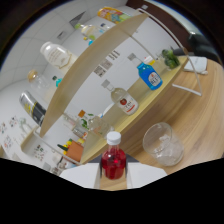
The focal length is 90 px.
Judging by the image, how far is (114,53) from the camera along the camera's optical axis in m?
1.62

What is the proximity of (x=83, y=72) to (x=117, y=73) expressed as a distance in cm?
178.4

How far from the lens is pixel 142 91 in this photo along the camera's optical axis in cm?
23.5

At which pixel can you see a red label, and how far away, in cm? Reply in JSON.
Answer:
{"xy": [125, 102], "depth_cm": 18.5}

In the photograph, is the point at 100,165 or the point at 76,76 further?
the point at 76,76

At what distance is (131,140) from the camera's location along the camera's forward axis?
0.38m

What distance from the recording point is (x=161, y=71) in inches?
8.26

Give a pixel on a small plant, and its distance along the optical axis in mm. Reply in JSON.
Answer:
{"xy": [171, 59], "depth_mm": 142}

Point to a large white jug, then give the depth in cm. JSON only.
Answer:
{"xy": [55, 54], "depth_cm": 12.7}

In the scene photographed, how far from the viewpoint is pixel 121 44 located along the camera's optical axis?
5.032ft

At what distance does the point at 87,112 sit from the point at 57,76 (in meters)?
1.23

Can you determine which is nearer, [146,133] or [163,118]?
[146,133]

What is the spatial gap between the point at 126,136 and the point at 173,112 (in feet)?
0.84

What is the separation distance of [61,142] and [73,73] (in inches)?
46.70

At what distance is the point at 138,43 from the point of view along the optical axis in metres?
0.27

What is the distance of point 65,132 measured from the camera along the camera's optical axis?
1223 mm

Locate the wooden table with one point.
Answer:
[200, 120]

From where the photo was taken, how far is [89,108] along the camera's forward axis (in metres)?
2.08

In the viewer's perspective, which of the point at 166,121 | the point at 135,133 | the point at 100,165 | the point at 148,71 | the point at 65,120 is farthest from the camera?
the point at 65,120

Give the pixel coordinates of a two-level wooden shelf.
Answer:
(100, 60)

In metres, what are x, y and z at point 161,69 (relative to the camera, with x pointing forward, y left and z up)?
(0.218, -0.156, 0.136)

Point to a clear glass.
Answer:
(162,145)

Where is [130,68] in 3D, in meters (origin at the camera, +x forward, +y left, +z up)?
(1.776, -0.418, 1.002)
